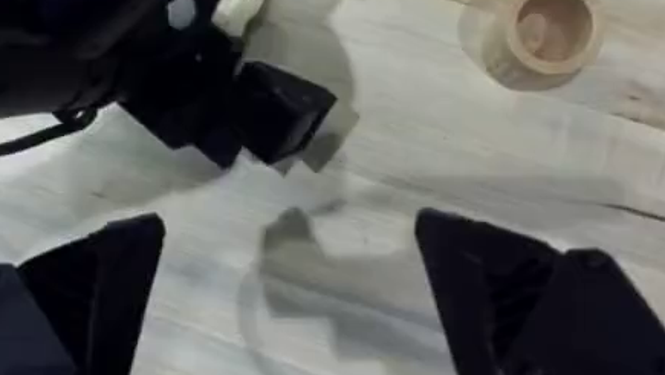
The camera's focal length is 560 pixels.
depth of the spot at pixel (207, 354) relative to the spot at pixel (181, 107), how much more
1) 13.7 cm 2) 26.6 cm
1)
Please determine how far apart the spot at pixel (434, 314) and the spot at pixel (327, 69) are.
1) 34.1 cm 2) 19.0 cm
2)
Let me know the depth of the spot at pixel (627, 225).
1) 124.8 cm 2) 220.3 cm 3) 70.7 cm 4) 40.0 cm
4)
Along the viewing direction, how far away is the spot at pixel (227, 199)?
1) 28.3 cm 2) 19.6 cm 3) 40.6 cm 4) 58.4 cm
3)
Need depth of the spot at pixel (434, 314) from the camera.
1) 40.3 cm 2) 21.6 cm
1)
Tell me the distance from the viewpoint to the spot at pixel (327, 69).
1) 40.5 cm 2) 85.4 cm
1)
